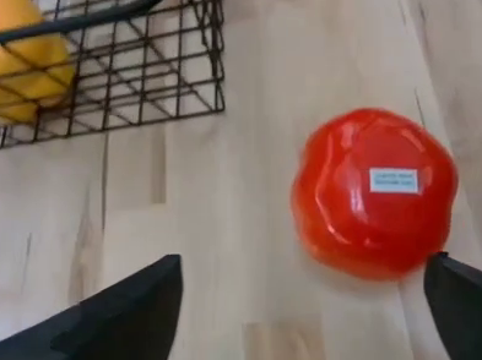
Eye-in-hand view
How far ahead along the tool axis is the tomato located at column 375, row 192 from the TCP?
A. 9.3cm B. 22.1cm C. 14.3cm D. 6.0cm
D.
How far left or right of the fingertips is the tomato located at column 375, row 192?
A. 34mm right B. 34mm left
A.
